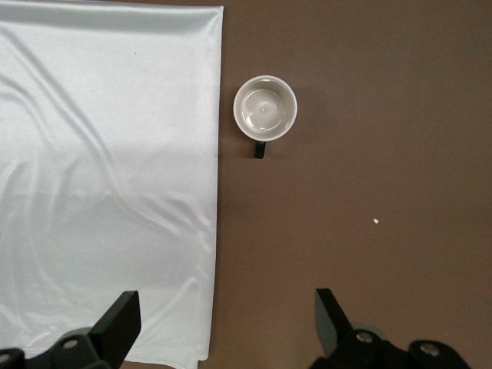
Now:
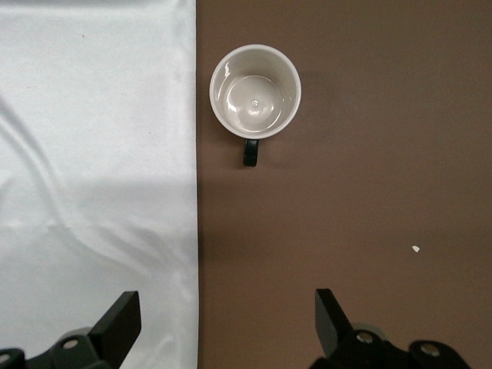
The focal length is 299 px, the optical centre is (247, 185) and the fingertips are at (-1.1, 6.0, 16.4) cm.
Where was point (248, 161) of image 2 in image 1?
[258, 155]
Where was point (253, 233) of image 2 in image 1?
[258, 205]
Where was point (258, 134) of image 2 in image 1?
[265, 137]
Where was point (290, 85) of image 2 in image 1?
[289, 103]
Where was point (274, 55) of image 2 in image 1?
[279, 84]
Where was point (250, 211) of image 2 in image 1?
[256, 189]
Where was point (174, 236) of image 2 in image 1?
[199, 206]
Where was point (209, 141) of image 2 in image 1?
[228, 136]
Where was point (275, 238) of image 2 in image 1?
[275, 209]
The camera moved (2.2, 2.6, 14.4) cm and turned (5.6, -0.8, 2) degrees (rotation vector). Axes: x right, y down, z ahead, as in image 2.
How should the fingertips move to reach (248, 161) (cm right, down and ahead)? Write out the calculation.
Same point in image 1: (258, 155)
Lens distortion: small
With the camera's turn undone = (258, 155) rotated by (-5.6, 0.8, -2) degrees = (262, 184)
Disparity in y = 184 - 161 = 23 px
Pixels from centre = 184 - 185 = -1 px
Depth = (focal length × move down - pixels from centre × move ahead) / disparity = (299 × 2.6 - (-1) × 14.4) / 23 = (777.4 - (-14.4)) / 23 = 791.8 / 23 = 34.4 cm
Right of the camera = (x - centre x) × depth / focal length = (248 - 247) × 34.4 / 299 = 0.1 cm
Down from the camera = (y - centre y) × depth / focal length = (161 - 185) × 34.4 / 299 = -2.8 cm
Offset = (right, down, depth) - fingertips = (0.1, -2.8, 34.4) - (-1.1, 6.0, 16.4) = (1.2, -8.8, 18.0) cm
Between the fingers? no
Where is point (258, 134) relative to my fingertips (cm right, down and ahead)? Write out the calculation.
Same point in image 1: (265, 137)
Lens distortion: small
With the camera's turn undone = (265, 137) rotated by (-5.6, 0.8, -2) degrees = (268, 166)
Disparity in y = 166 - 134 = 32 px
Pixels from centre = 166 - 185 = -19 px
Depth = (focal length × move down - pixels from centre × move ahead) / disparity = (299 × 2.6 - (-19) × 14.4) / 32 = (777.4 - (-273.6)) / 32 = 1051 / 32 = 32.8 cm
Right of the camera = (x - centre x) × depth / focal length = (258 - 247) × 32.8 / 299 = 1.2 cm
Down from the camera = (y - centre y) × depth / focal length = (134 - 185) × 32.8 / 299 = -5.6 cm
Offset = (right, down, depth) - fingertips = (1.2, -5.6, 32.8) - (-1.1, 6.0, 16.4) = (2.3, -11.6, 16.4) cm
Between the fingers? no
